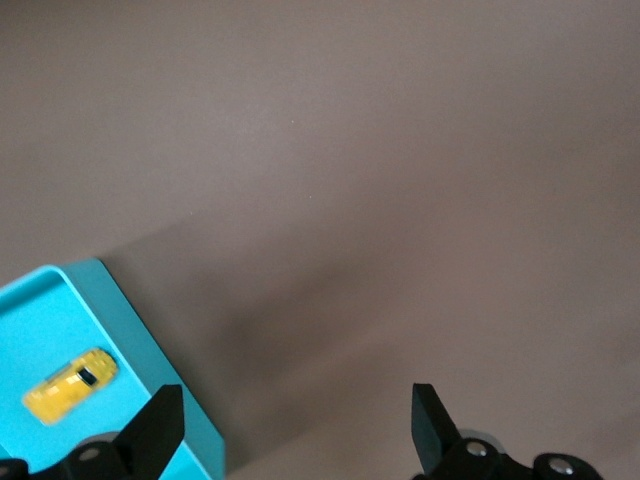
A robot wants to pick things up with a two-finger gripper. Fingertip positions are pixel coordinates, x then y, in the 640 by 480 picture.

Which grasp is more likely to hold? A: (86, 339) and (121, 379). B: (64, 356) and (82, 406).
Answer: B

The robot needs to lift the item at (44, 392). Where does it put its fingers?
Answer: [[55, 362], [93, 400]]

